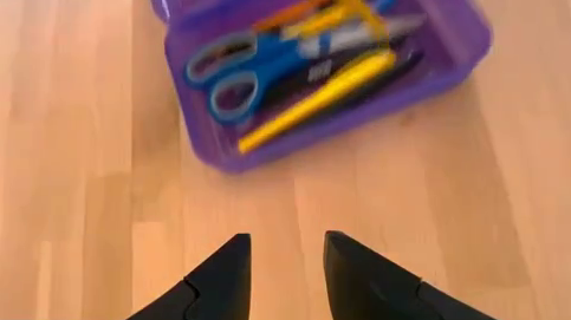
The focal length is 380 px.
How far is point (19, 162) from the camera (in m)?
0.374
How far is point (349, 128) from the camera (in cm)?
29.6
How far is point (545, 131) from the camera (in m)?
0.261
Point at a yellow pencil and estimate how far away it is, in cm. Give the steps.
Position in the image: (357, 74)
Edges: (238, 148), (391, 52)
Span in pixels = sqrt((391 - 238)**2 + (148 - 52)**2) = 181 px
Physical span ~ 13.8 cm
Distance = focal length * physical span / span in pixels = 380 * 13.8 / 181 = 29.0 cm
